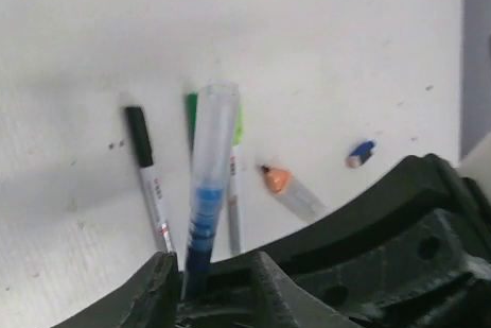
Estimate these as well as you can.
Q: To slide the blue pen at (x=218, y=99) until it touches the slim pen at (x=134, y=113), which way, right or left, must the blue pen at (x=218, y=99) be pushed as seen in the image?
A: left
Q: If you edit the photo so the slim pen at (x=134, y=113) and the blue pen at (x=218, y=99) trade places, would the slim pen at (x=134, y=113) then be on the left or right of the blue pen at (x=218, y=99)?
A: right
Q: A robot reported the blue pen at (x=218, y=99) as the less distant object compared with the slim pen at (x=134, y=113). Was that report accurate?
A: yes
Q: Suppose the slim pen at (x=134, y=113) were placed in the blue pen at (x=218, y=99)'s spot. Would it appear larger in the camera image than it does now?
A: yes
